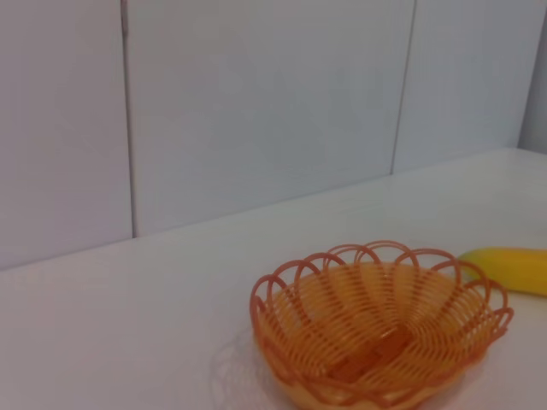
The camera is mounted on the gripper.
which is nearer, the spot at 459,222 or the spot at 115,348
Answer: The spot at 115,348
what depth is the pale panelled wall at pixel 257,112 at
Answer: 529 mm
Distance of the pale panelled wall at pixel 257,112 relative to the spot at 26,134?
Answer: 222 mm
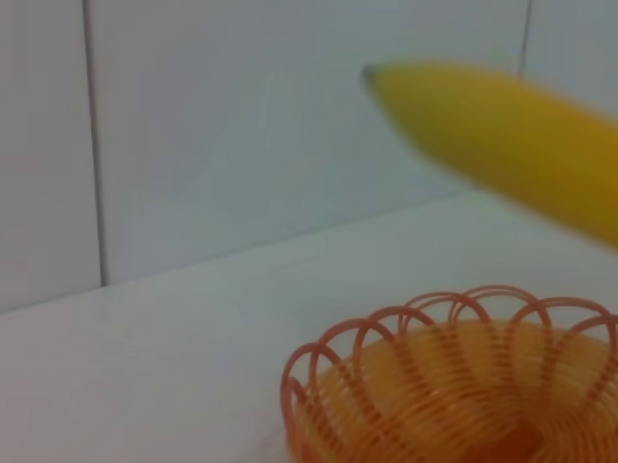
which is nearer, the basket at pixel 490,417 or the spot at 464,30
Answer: The basket at pixel 490,417
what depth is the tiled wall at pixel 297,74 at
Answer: 520 mm
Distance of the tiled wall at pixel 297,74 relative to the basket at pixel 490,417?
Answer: 265 mm
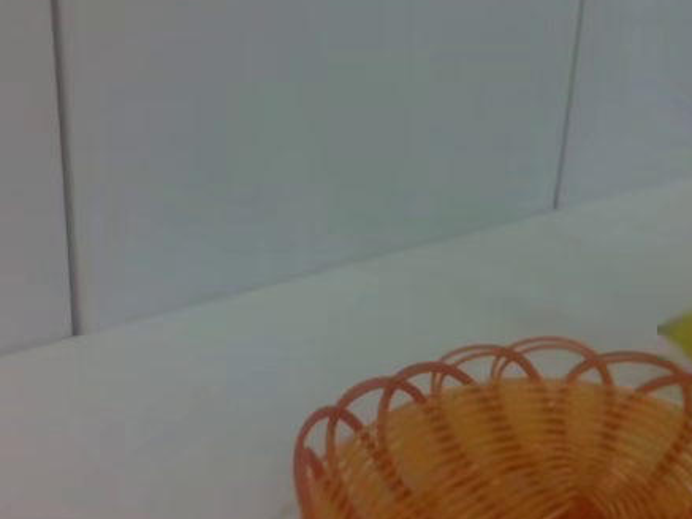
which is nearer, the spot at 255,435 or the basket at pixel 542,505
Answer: The basket at pixel 542,505
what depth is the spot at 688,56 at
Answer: 768 mm
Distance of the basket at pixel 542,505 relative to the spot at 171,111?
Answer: 255 mm
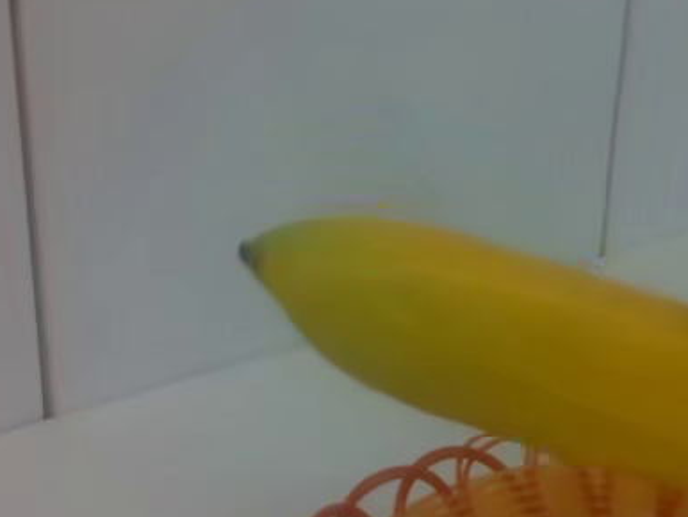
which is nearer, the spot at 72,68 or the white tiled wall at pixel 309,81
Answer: The spot at 72,68
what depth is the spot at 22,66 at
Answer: 417 mm
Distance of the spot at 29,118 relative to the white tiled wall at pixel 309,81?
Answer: 136 mm
